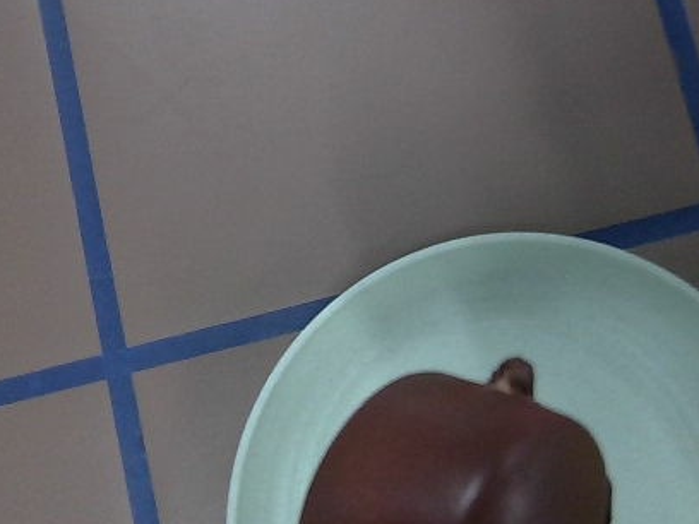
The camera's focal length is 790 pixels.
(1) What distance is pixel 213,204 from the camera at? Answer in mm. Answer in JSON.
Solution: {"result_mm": 315}
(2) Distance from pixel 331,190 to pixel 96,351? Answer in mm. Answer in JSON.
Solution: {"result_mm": 111}
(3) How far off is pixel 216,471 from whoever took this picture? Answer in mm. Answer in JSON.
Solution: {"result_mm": 304}
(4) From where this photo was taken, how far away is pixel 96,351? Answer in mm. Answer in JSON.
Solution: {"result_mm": 316}
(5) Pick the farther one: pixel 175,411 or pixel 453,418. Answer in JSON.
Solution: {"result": "pixel 175,411"}
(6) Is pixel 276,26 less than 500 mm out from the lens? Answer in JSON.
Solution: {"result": true}
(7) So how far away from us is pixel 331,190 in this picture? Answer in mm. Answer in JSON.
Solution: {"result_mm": 309}
